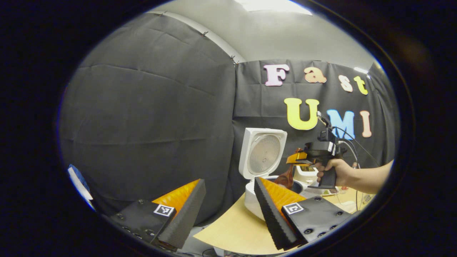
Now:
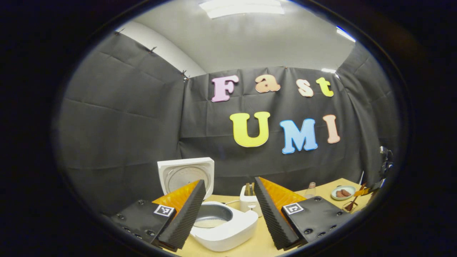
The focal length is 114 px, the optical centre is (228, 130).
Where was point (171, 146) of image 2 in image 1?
[226, 123]
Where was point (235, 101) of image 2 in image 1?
[288, 87]
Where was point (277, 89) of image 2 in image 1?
[324, 81]
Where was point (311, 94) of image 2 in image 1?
[351, 90]
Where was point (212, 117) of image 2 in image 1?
[267, 99]
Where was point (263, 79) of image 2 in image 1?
[311, 71]
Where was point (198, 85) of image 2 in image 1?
[249, 70]
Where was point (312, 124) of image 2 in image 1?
[351, 116]
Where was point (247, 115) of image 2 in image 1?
[299, 101]
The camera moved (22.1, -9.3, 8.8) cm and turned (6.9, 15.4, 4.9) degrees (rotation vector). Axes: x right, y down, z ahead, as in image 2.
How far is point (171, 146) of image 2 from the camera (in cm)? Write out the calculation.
In image 1: (226, 123)
Lens distortion: too large to triangulate
Depth by eye ≈ 97.1 cm
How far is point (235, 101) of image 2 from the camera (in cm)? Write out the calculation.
In image 1: (288, 87)
Lens distortion: too large to triangulate
Depth by eye ≈ 106.8 cm
